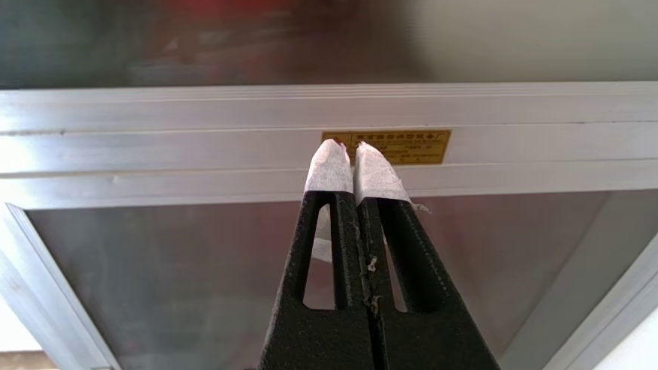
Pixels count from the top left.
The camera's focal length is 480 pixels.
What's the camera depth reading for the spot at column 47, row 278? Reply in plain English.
The distance between the lens and the spot at column 47, row 278 is 16.9 inches.

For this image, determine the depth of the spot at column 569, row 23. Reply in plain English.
Measured from the camera, the spot at column 569, row 23 is 12.1 inches away.

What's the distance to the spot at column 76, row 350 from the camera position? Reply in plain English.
The distance from the camera to the spot at column 76, row 350 is 21.0 inches.

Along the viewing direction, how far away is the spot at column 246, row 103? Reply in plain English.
Measured from the camera, the spot at column 246, row 103 is 12.4 inches away.

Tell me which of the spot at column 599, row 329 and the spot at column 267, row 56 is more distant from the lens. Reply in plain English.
For the spot at column 599, row 329 versus the spot at column 267, row 56, the deeper object is the spot at column 599, row 329.

